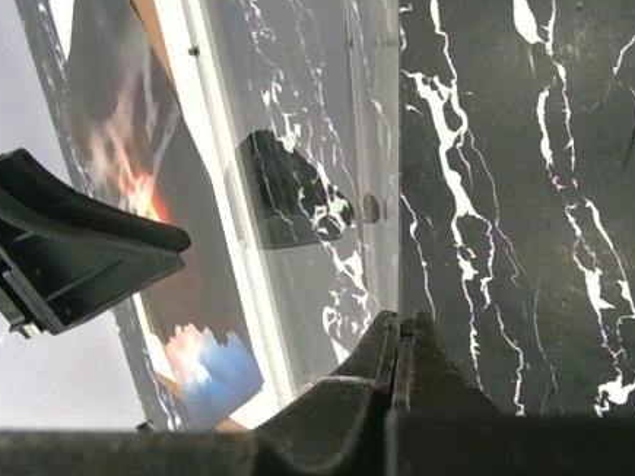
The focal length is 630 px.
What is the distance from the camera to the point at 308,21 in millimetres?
320

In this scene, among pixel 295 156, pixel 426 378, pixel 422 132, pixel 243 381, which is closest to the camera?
pixel 426 378

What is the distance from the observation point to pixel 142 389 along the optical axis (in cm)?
87.0

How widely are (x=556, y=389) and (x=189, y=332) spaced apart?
43.3 centimetres

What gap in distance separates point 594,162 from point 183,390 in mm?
571

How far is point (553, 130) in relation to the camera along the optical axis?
210 mm

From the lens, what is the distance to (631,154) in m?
0.186

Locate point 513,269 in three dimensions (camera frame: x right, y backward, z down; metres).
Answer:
(0.078, -0.244, 0.012)

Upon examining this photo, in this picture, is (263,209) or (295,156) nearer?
(295,156)

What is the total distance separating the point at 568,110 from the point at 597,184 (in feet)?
0.089

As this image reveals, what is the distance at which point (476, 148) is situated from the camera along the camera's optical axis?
0.803 feet

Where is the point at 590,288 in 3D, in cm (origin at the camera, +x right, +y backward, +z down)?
(9.8, -21.4, 1.8)

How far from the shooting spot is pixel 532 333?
9.62 inches

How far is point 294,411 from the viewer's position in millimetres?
87

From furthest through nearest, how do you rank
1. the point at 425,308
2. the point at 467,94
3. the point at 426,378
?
the point at 425,308 > the point at 467,94 > the point at 426,378

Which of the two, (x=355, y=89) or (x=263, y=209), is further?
(x=263, y=209)

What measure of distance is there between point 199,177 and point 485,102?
0.293 metres

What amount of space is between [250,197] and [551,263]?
218 millimetres

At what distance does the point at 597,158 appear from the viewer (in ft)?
0.649

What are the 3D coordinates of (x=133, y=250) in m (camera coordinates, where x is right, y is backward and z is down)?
(-0.110, -0.415, 0.008)

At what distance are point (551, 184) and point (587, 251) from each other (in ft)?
0.090

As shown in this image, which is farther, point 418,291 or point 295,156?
point 295,156

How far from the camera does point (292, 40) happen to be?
33.7 cm
